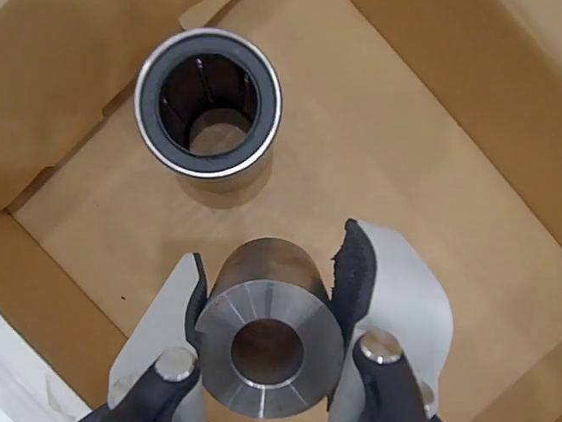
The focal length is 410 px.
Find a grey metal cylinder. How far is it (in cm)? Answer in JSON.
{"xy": [269, 330], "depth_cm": 10.8}
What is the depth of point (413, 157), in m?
0.202
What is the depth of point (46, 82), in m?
0.169
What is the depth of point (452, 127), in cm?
19.8
